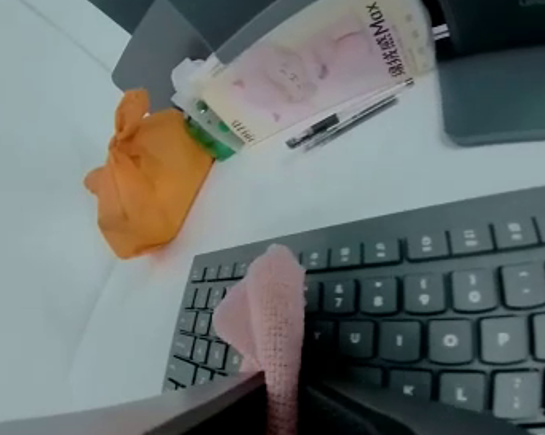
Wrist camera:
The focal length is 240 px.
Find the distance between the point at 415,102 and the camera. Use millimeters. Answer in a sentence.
Along the camera's viewing axis, the point at 415,102 is 191 millimeters out.
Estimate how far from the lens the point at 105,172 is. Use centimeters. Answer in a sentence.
The camera sees the point at 105,172 at a depth of 33.8 centimeters.
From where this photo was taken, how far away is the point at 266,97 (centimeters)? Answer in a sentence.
The camera is separated from the point at 266,97 by 28.9 centimeters.
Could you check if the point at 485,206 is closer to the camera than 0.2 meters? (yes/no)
yes
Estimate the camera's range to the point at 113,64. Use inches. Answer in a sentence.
The camera is separated from the point at 113,64 by 26.2 inches.
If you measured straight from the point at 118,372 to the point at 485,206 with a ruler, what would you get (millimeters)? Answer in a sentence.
The direct distance between the point at 118,372 and the point at 485,206 works out to 408 millimeters.
